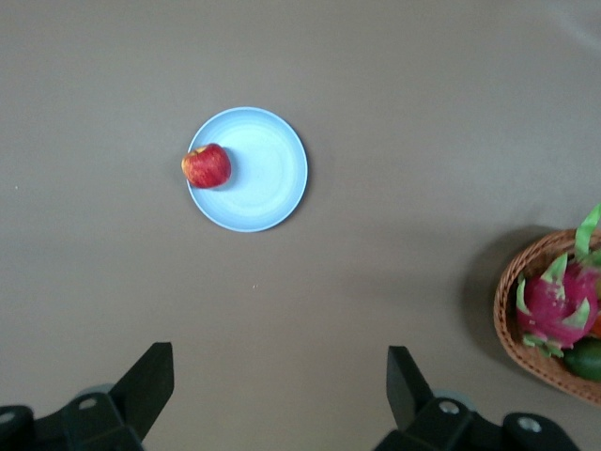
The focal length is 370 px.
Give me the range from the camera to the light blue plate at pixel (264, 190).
Roughly 23.9 inches.
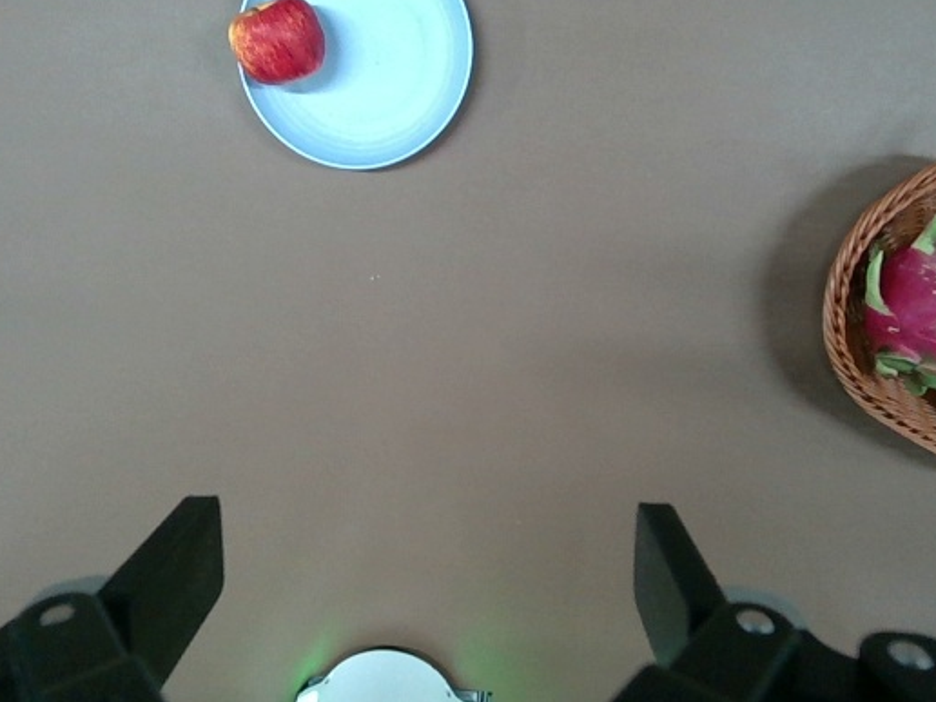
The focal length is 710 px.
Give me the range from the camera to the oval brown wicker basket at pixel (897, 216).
Roughly 22.4 inches.
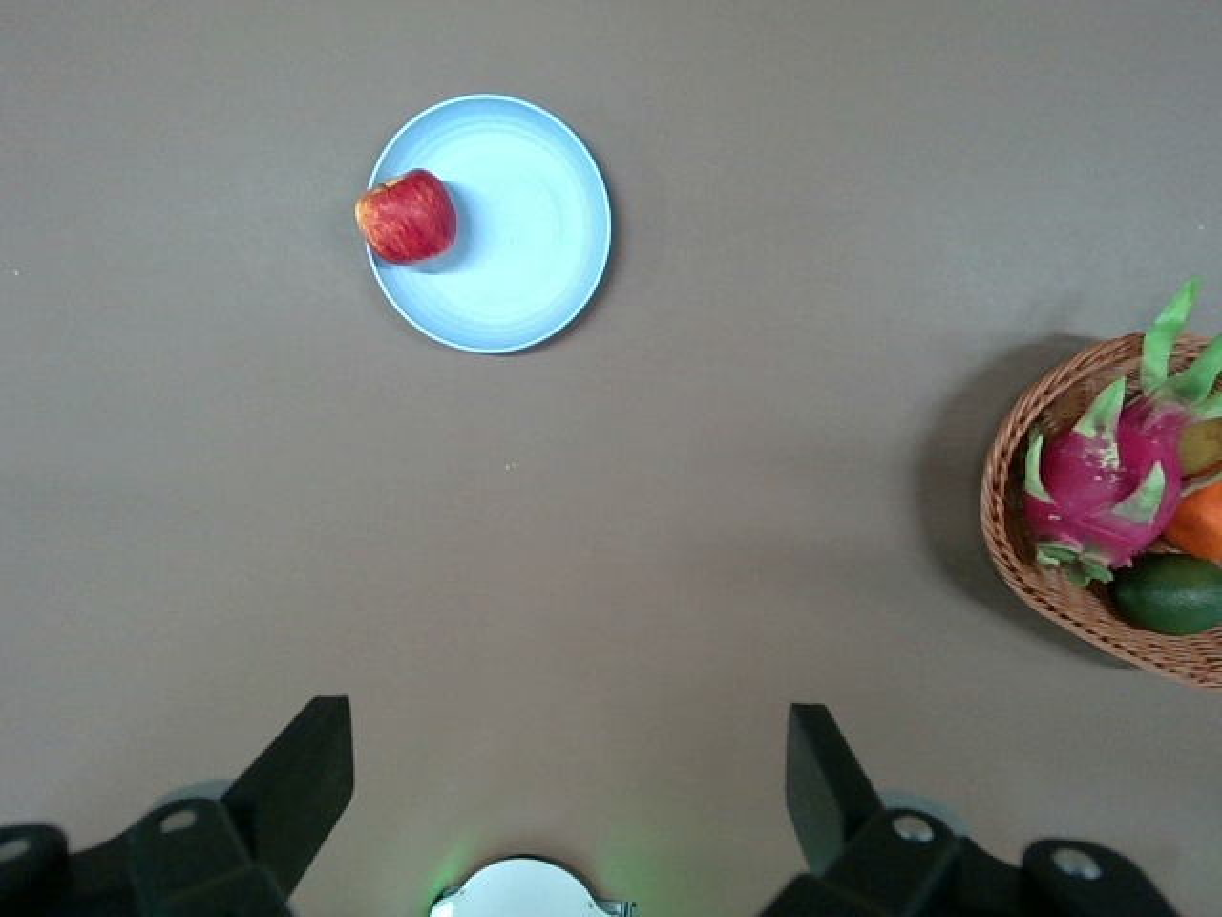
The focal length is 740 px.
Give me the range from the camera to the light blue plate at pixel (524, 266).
Roughly 24.0 inches.
